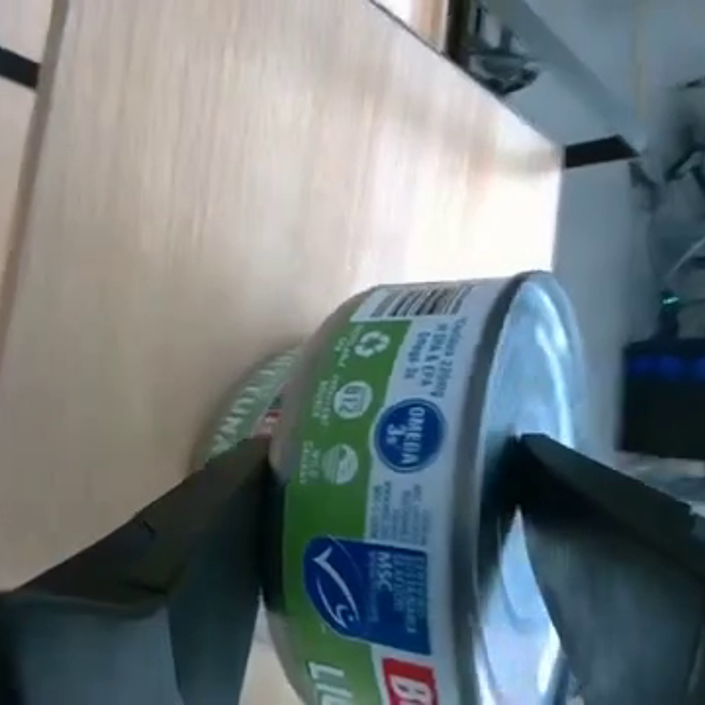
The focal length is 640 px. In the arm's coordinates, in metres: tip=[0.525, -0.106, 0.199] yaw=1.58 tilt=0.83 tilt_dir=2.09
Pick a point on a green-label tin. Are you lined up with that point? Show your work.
Green-label tin: at (420, 490)
Where the gripper would land if lowered straight down: (212, 432)
Offset right in the image ≈ -0.017 m (measured in the arm's xy plane; from this camera angle, the point appears right of the landing spot)
Offset up in the image ≈ 0.000 m
Image right, in the arm's axes = (cos(yaw), sin(yaw)) = (cos(1.58), sin(1.58)) = (-0.009, 1.000)
Image up, in the arm's axes = (-sin(yaw), cos(yaw)) = (-1.000, -0.009)
Move = offset right * image right + offset up * image up = -0.017 * (-0.009, 1.000) + 0.000 * (-1.000, -0.009) = (0.000, -0.017) m
Goal = tip + move = (0.525, -0.106) + (0.000, -0.017) = (0.525, -0.123) m
Length of the move = sqrt(0.000^2 + (-0.017)^2) = 0.017 m
Lined up (within 0.02 m)? 0.017 < 0.02, so yes
